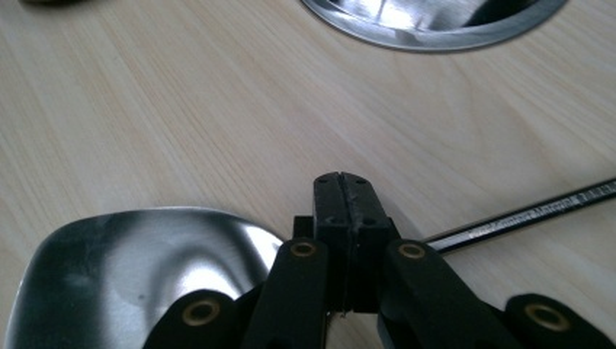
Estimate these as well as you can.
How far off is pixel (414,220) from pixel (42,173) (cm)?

15.0cm

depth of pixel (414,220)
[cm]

11.1cm

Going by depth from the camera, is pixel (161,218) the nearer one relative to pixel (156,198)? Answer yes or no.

yes

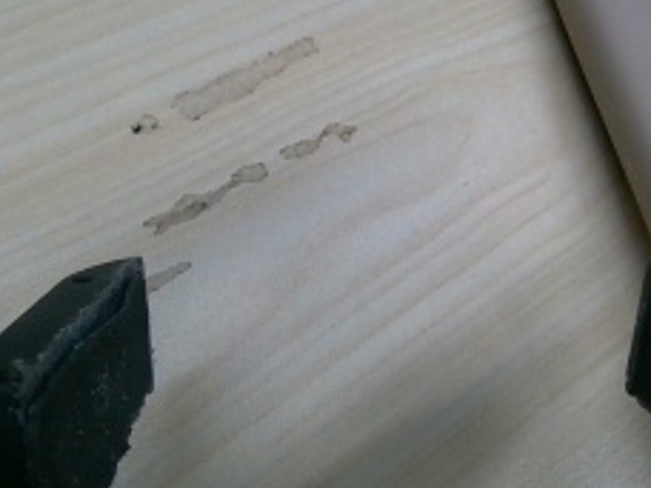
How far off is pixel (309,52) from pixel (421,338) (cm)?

7.7cm

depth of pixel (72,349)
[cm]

7.1cm

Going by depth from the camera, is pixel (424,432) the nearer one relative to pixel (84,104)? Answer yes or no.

yes

